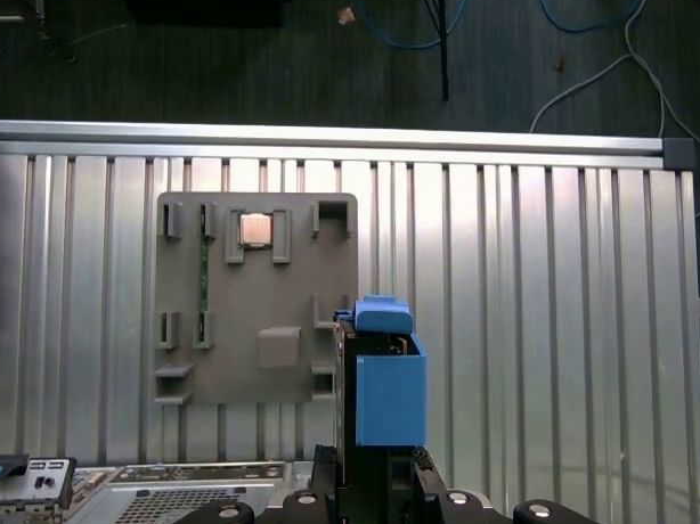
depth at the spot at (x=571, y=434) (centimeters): 48.2
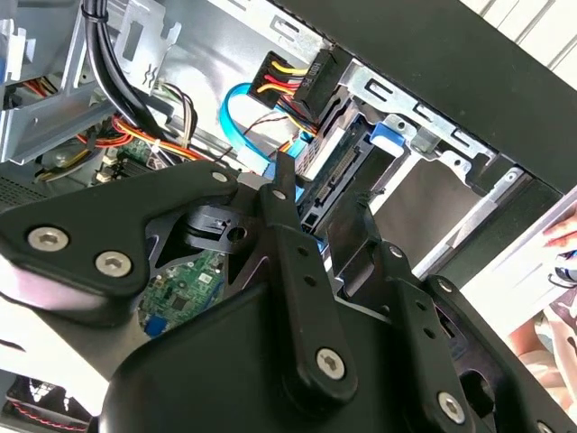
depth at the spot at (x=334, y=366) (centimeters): 6.5
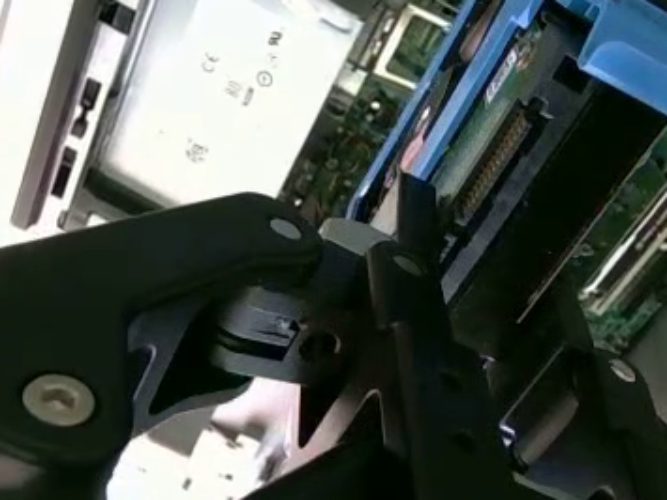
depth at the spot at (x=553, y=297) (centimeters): 13.5
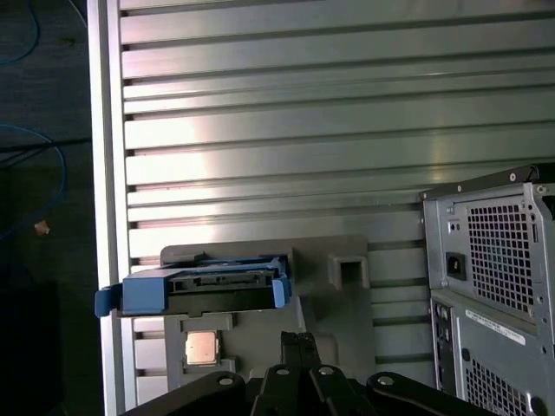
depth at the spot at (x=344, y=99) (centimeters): 36.9
